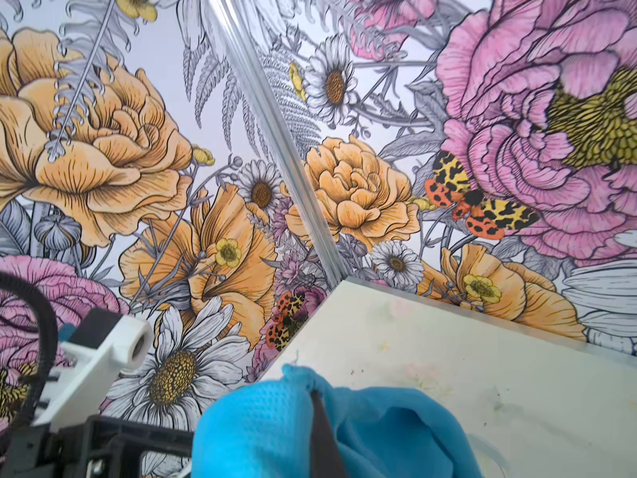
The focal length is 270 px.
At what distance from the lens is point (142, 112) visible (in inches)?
16.89

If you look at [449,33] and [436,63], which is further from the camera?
[436,63]

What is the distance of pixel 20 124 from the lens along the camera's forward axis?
0.335 m

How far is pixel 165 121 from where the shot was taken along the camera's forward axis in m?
0.455

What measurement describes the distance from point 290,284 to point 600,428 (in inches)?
21.60

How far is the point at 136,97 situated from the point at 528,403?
2.377 ft

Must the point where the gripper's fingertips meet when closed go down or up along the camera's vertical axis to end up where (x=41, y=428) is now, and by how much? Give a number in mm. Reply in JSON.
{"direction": "down", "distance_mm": 38}

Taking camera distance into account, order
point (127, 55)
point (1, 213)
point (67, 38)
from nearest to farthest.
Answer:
point (1, 213) < point (67, 38) < point (127, 55)

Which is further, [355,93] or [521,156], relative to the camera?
[355,93]

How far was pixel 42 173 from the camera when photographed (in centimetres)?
35.3

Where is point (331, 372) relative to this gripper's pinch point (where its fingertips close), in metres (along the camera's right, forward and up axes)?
(0.031, 0.436, -0.196)

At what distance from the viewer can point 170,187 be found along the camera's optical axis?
468 millimetres

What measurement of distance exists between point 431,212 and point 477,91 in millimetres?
186

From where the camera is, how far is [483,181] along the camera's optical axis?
40.1 cm

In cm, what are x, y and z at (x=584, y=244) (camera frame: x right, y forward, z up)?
(33.5, 36.6, -0.8)

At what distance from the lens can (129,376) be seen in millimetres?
448

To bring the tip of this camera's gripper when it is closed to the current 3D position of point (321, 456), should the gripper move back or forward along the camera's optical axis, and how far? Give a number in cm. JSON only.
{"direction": "back", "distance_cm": 3.1}

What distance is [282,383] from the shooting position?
85mm

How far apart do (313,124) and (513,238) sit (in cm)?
38.7

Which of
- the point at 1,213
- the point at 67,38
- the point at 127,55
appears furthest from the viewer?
the point at 127,55

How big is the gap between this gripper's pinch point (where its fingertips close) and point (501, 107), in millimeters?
390

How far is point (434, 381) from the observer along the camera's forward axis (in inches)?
17.60

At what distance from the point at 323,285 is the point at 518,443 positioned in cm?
49.7

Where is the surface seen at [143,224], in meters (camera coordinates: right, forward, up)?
(-0.305, 0.443, 0.023)

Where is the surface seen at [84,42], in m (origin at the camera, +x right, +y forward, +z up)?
(-0.337, 0.374, 0.265)

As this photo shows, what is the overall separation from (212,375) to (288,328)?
0.697 ft
